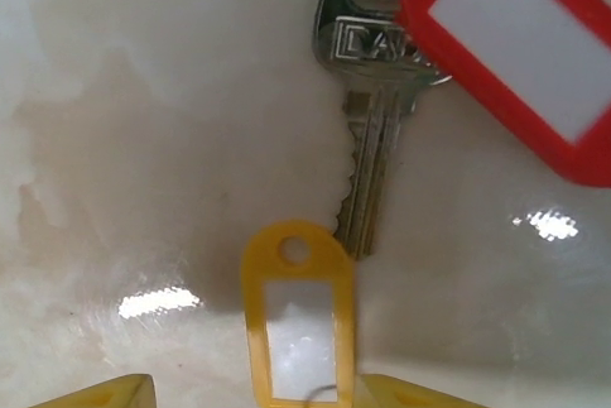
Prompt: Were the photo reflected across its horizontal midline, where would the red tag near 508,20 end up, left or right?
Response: right

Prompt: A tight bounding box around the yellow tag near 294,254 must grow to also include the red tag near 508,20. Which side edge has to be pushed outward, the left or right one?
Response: right

